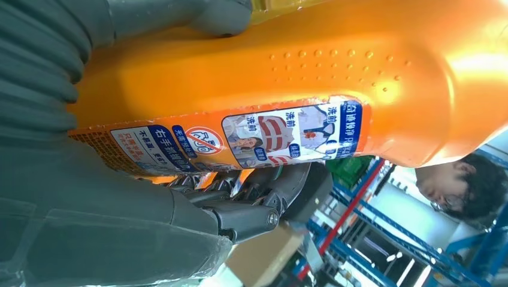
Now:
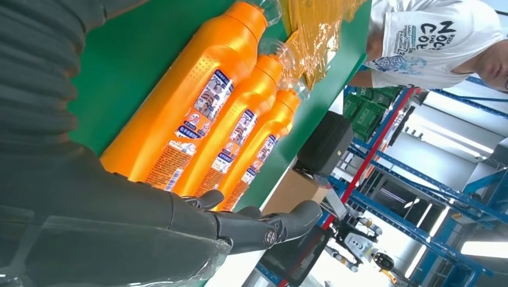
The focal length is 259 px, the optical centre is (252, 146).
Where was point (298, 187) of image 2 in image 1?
[270, 233]
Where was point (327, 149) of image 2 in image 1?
[304, 196]
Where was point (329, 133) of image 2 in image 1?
[307, 180]
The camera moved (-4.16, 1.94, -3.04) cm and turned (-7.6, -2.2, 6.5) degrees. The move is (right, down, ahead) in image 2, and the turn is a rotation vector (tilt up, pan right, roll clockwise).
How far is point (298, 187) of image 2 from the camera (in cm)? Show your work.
In image 1: (270, 233)
Lens distortion: small
Without the rotation = (270, 233) rotated by (7.6, 2.2, -6.5) degrees = (287, 193)
Disparity in x = 287 − 298 = -11 px
Pixels from centre = 287 − 252 = 35 px
Depth = (focal length × move right − pixels from centre × move ahead) / disparity = (259 × (-4.16) − 35 × (-3.04)) / (-11) = (-1077.44 − (-106.4)) / (-11) = -971.04 / (-11) = 88.3 cm
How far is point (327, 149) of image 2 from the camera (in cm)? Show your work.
In image 1: (304, 196)
Lens distortion: small
Without the rotation = (304, 196) rotated by (7.6, 2.2, -6.5) degrees = (317, 155)
Disparity in x = 317 − 327 = -10 px
Pixels from centre = 317 − 252 = 65 px
Depth = (focal length × move right − pixels from centre × move ahead) / disparity = (259 × (-4.16) − 65 × (-3.04)) / (-10) = (-1077.44 − (-197.6)) / (-10) = -879.84 / (-10) = 88.0 cm
